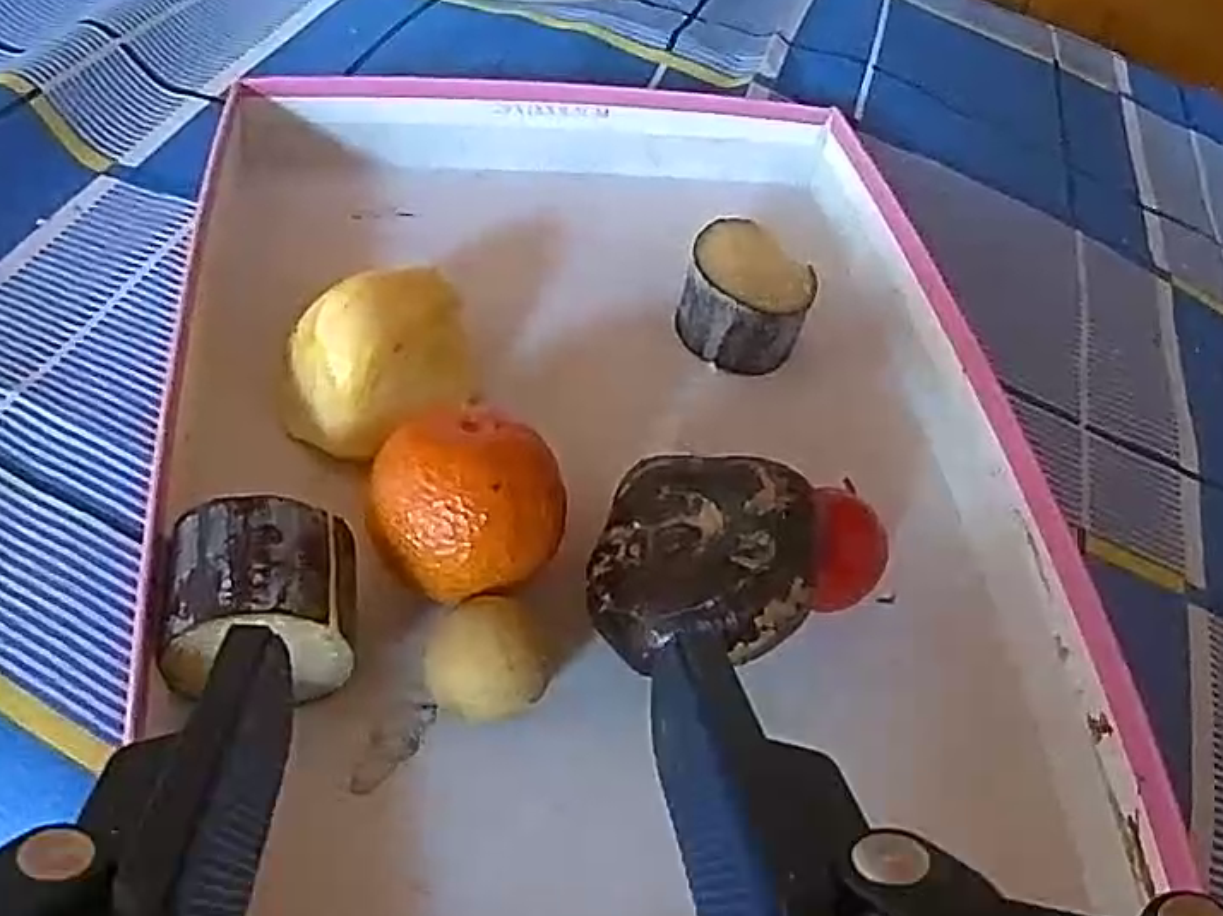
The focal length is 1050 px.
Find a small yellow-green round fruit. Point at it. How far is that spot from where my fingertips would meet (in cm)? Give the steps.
Where the fingertips would meet: pixel (464, 652), depth ≈ 13.1 cm
Small yellow-green round fruit: pixel (489, 663), depth ≈ 18.1 cm
Forward = object depth − fingertip depth = 18.1 − 13.1 = 5.0 cm
Right of the fingertips ≈ 0.4 cm
Down from the fingertips ≈ 1.5 cm
Distance = √(forward² + right² + down²) = √(5.0² + 0.4² + 1.5²) = 5.2 cm
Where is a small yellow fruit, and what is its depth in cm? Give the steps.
Pixel: (374, 353)
Opposite edges: (282, 412), (459, 309)
Size in pixels = √((459 − 282)² + (412 − 309)²) = 205 px
True size ≈ 4.6 cm
Distance = focal length × true size / size in pixels = 1050 × 4.6 / 205 = 23.6 cm
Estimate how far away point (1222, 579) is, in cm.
23.6
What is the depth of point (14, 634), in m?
0.193
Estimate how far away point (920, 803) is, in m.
0.185
